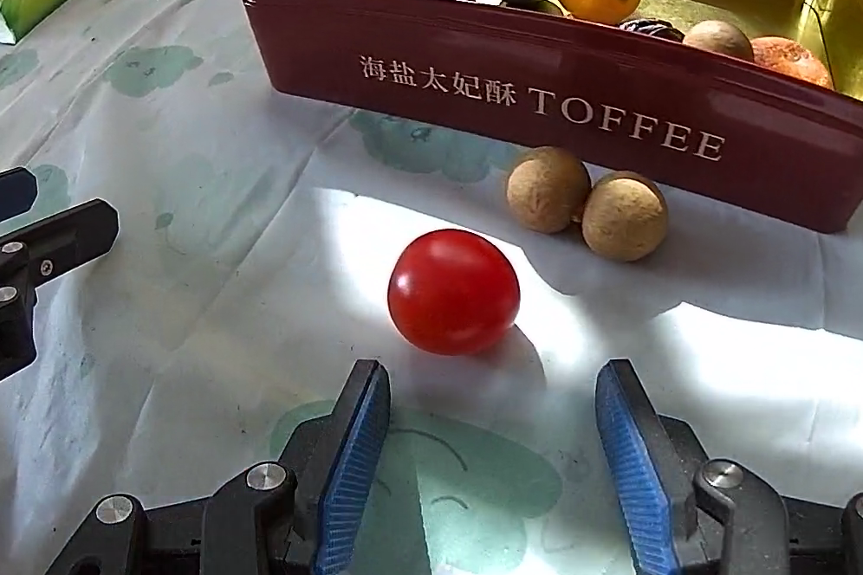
What displacement of the toffee tin @ column 580, row 109, in camera-frame left/right, up/down and forward/back, would make it coincide with the red tomato @ column 454, row 291? Measure in meters. Use signs: + is right and down and forward. Return JSON. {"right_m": -0.035, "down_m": 0.051, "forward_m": -0.039}
Hey, quick question: would the red tomato @ column 454, row 291 be too wide for the gripper if the fingers open to 0.07 m? Return JSON. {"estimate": false}
